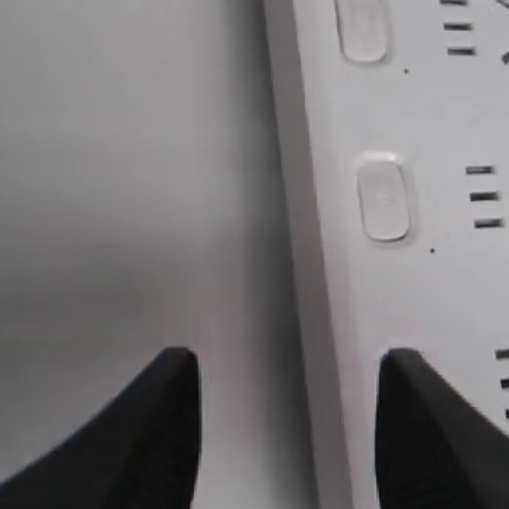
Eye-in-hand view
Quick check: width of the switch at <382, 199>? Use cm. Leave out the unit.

1.2

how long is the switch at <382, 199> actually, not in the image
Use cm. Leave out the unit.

1.8

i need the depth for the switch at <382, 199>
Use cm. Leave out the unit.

16.0

